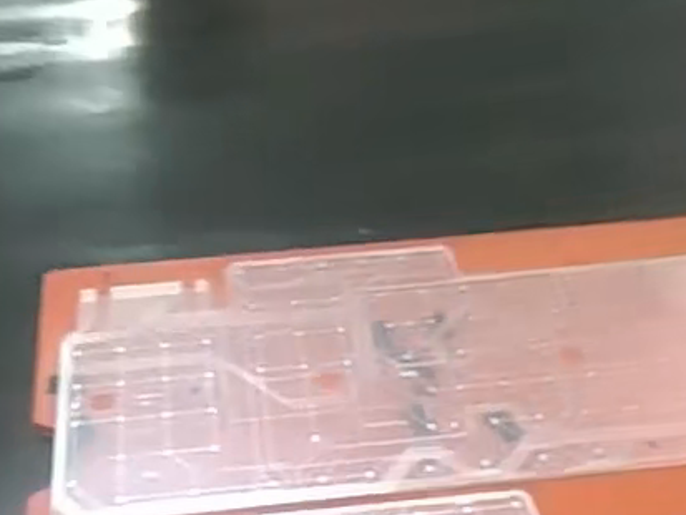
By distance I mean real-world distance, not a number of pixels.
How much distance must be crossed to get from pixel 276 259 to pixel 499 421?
130 mm

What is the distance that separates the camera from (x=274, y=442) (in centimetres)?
40.4

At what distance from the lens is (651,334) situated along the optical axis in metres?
0.454

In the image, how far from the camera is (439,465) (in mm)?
400

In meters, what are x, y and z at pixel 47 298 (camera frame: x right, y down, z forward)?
(-0.134, 0.019, 0.453)

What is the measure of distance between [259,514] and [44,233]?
248 mm

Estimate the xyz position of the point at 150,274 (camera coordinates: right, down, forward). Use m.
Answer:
(-0.090, 0.008, 0.470)

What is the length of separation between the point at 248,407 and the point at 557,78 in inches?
37.41

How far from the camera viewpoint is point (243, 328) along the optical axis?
17.54 inches

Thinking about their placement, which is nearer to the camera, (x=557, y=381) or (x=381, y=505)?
(x=381, y=505)

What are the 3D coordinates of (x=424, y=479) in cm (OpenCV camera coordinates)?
(3.1, 8.7, 39.6)

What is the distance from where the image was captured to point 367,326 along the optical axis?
17.67 inches

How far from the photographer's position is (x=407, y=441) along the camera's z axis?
408 millimetres

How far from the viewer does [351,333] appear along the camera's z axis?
17.57 inches

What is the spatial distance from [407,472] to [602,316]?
124 millimetres

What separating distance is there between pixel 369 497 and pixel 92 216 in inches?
10.95

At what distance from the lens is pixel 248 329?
17.50 inches

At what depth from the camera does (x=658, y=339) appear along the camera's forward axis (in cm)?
45.2

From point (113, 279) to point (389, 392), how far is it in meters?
0.141
